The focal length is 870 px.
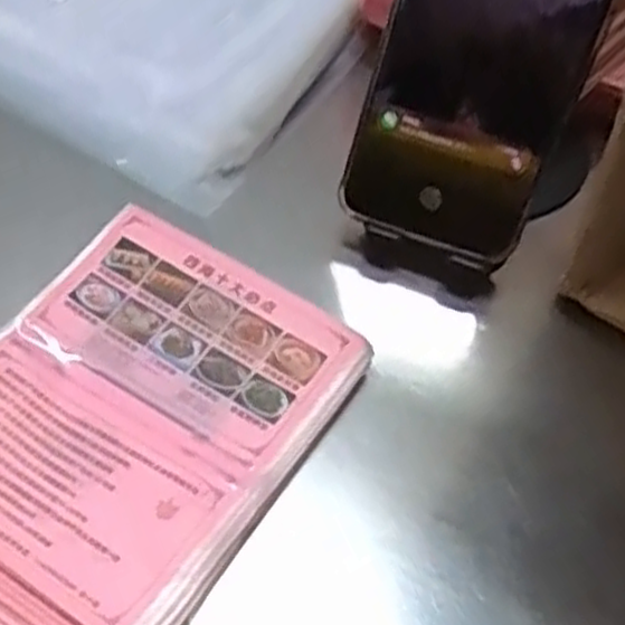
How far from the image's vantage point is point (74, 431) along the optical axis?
0.319m

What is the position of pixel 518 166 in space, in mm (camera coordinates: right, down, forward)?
(79, -55, 372)

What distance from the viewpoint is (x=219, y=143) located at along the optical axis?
42.8 centimetres

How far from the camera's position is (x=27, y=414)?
321mm

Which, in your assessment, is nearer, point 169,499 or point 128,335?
point 169,499

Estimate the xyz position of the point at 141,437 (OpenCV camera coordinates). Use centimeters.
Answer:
(-6.5, 4.7, 32.2)

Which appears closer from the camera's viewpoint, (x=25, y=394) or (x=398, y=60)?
(x=25, y=394)

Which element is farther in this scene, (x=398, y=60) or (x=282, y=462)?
(x=398, y=60)

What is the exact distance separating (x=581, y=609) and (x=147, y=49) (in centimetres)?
39.0

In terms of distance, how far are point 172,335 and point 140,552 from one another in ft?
0.318

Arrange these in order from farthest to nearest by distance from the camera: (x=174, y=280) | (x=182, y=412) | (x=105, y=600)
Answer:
(x=174, y=280) > (x=182, y=412) > (x=105, y=600)

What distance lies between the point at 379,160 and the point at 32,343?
0.163 m

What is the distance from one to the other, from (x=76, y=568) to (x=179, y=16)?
35.1 cm

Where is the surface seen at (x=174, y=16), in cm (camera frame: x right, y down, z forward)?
(-8.1, -16.6, 52.4)

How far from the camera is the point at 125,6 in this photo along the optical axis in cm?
50.2

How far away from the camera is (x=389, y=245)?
1.310 feet

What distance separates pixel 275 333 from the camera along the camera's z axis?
35.5 cm

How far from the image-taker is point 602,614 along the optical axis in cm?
30.6

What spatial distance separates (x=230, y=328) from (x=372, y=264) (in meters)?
0.085

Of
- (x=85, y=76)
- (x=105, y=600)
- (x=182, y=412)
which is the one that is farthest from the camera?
(x=85, y=76)

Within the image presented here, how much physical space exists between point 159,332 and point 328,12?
8.18 inches

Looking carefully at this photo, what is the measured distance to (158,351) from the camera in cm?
34.9

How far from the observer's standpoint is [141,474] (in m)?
0.310
